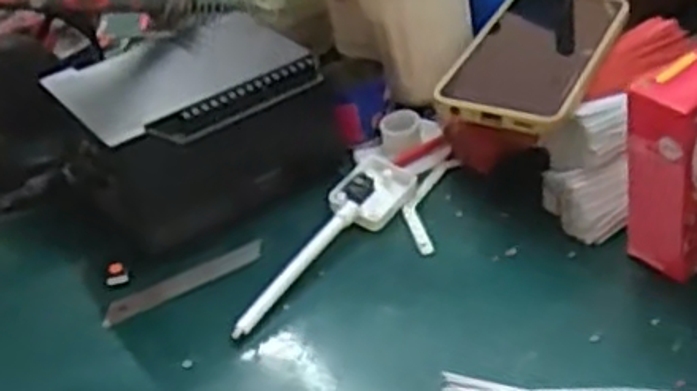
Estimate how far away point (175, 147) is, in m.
0.558
